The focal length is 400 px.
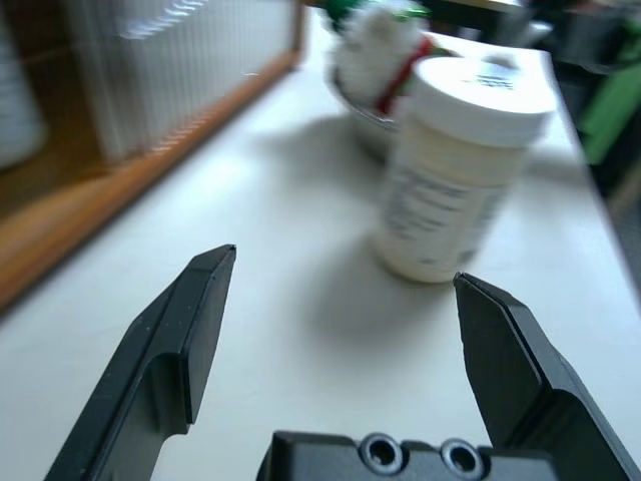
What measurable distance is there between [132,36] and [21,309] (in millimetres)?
147

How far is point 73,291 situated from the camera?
0.18 m

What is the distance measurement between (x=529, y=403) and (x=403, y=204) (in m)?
0.13

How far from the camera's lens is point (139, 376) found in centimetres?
6.3

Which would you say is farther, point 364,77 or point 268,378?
point 364,77

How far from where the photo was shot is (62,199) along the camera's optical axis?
0.654ft

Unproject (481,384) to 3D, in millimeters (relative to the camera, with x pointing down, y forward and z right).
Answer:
(33, 91, 37)

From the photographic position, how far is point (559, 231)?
0.886 ft

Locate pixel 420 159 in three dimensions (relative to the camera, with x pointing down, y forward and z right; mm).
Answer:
(-37, 180, 45)

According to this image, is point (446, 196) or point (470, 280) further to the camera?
point (446, 196)

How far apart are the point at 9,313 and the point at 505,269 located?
260 mm

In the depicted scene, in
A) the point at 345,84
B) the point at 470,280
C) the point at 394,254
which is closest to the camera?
the point at 470,280

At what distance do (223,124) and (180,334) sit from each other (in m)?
0.28

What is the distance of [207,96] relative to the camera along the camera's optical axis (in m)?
0.30

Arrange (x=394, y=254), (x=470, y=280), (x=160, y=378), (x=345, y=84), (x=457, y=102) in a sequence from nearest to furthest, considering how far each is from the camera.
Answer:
1. (x=160, y=378)
2. (x=470, y=280)
3. (x=457, y=102)
4. (x=394, y=254)
5. (x=345, y=84)

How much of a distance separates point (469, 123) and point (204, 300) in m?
0.13

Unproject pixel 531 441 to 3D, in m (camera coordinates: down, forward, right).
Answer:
(0.038, 0.074, 0.040)

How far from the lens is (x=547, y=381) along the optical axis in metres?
0.07

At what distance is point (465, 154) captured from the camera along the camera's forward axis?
0.17 metres

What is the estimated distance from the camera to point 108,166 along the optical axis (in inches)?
8.79

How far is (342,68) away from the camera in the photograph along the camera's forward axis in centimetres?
29.0

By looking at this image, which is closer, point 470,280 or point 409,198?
point 470,280

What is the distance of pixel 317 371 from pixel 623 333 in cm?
16.7
